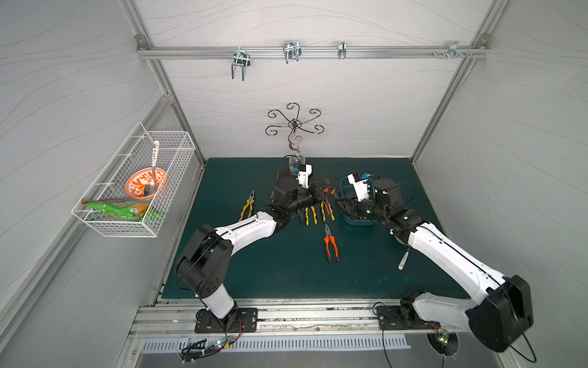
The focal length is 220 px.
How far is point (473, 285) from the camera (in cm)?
43.7
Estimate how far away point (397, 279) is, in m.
0.840
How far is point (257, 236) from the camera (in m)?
0.578
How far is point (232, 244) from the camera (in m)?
0.486
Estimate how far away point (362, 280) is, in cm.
83.8
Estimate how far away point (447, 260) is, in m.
0.477
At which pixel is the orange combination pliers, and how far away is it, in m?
(328, 237), 0.931 m
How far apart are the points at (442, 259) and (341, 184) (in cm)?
59.6
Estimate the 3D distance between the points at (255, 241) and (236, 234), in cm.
9.0
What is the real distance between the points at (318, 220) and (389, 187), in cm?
46.1
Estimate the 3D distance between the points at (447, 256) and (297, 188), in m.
0.393
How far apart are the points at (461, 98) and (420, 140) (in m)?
0.285
